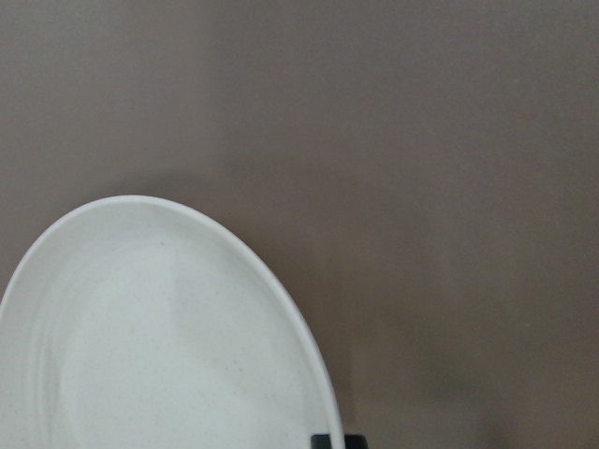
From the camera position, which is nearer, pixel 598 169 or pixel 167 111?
pixel 598 169

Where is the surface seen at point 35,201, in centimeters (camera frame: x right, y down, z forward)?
(-14.4, -1.2, 23.4)

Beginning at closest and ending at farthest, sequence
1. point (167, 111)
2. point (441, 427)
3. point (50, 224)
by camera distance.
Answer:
point (441, 427)
point (167, 111)
point (50, 224)

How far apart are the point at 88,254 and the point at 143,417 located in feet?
0.268

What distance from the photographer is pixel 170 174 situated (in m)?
0.201

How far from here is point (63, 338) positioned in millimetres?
218

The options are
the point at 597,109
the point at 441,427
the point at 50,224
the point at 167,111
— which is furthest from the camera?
the point at 50,224

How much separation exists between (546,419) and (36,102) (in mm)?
272

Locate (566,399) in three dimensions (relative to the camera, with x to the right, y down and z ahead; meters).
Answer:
(0.093, 0.062, 0.150)

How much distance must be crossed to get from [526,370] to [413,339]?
1.58 inches

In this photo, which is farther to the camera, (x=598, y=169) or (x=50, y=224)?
(x=50, y=224)

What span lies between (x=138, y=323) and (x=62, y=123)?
11.0cm

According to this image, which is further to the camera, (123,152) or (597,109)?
(123,152)

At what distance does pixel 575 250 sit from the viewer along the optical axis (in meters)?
0.146

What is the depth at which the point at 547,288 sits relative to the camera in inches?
5.89

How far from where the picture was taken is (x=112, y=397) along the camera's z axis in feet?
0.697

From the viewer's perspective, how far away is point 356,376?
0.177 meters

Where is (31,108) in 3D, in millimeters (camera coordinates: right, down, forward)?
(-142, -61, 228)

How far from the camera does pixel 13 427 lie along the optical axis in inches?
8.67

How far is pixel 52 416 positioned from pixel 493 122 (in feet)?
0.814

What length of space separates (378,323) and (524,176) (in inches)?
3.00

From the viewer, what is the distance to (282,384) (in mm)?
176

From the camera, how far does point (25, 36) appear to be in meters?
0.226
